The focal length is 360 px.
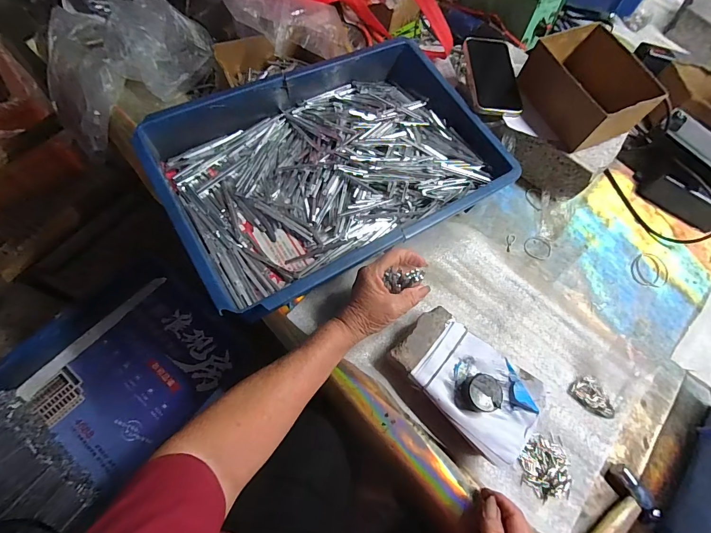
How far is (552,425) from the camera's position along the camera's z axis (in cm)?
43.5

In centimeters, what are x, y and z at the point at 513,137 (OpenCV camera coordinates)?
(22.8, -18.5, 51.9)

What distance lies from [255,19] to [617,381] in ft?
2.18

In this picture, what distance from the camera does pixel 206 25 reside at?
1.870ft

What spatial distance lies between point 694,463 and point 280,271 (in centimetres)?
54.0

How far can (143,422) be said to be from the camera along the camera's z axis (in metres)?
0.60

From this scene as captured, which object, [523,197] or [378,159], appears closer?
[378,159]

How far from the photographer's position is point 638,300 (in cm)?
52.2

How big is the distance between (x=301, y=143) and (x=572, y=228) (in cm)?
42.7

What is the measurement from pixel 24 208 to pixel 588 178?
1.21 metres

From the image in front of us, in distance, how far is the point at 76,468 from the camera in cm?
54.3

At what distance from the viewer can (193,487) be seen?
0.26m

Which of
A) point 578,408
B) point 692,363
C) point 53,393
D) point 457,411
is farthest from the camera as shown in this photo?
point 53,393

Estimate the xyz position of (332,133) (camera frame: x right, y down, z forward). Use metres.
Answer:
(-0.033, -0.189, 0.512)

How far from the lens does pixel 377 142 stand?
51.2 cm

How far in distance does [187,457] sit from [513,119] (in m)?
0.56

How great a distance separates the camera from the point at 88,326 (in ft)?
2.07

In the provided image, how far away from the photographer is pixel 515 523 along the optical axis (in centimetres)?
35.3

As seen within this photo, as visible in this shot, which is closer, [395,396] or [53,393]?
[395,396]

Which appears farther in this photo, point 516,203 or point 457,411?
point 516,203

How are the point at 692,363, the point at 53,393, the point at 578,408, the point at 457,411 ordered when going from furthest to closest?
the point at 53,393 > the point at 692,363 > the point at 578,408 > the point at 457,411

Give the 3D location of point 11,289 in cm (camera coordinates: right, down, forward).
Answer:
(-82.5, 5.5, 86.4)

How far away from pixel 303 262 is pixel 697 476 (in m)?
0.52
